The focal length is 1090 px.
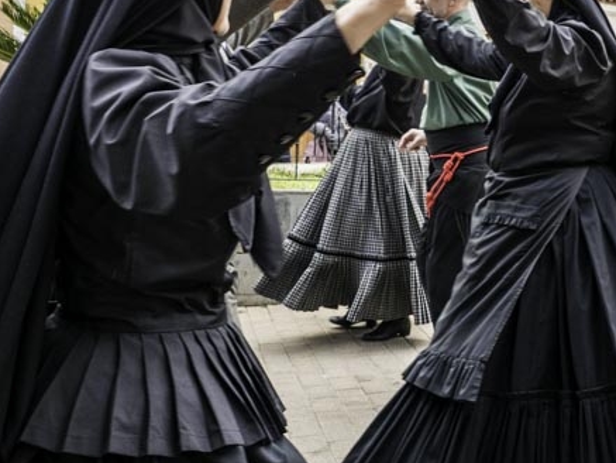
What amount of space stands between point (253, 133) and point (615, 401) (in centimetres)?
206

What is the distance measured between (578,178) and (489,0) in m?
0.73

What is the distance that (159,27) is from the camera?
2017 mm

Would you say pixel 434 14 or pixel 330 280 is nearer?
pixel 434 14

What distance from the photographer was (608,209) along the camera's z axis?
12.0 feet

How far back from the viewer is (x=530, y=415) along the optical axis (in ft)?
11.2

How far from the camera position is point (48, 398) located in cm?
199

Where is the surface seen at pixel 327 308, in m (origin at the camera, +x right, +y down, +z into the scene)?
(0.15, 0.56, 8.07)

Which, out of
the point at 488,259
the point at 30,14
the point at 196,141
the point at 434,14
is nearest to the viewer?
the point at 196,141

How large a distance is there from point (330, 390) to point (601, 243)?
8.97 feet

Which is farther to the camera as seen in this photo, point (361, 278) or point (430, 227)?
point (361, 278)

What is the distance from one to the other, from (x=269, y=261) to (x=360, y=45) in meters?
0.73

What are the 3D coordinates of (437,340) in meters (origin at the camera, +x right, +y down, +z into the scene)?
(0.44, 0.37, 3.69)

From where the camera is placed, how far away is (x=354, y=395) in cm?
591

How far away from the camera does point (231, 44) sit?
3741 mm

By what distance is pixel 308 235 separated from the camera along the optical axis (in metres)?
7.36

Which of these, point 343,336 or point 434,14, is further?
point 343,336

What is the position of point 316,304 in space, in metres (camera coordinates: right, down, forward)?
(0.06, 0.48, 7.37)

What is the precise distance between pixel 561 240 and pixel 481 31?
2675mm

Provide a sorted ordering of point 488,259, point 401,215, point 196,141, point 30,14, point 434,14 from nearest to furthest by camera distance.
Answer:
point 196,141
point 488,259
point 434,14
point 401,215
point 30,14

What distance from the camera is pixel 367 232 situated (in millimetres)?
7191

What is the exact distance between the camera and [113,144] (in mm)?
1797

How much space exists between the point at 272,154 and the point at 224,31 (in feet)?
1.85
